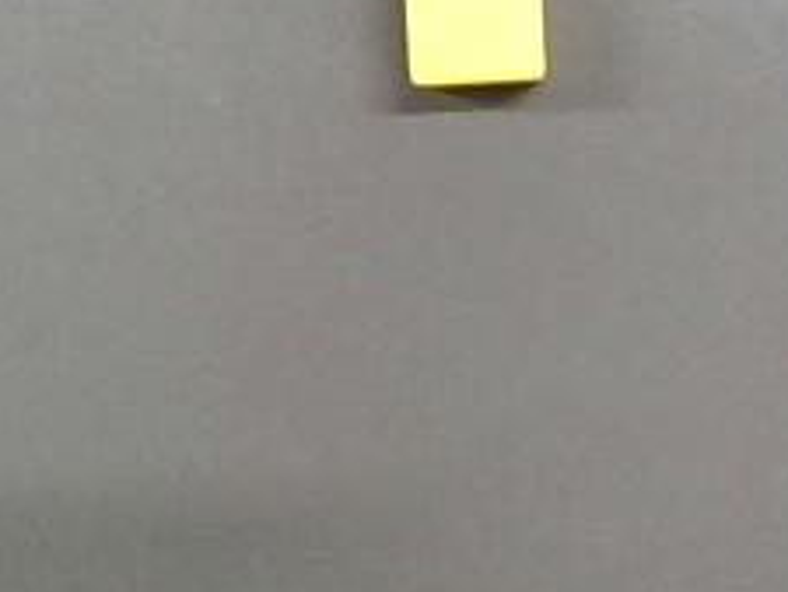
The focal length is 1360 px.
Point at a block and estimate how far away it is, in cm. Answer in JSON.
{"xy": [474, 15], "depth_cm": 50.2}
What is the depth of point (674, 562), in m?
0.59
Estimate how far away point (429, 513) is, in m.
0.59
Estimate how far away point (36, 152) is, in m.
0.56
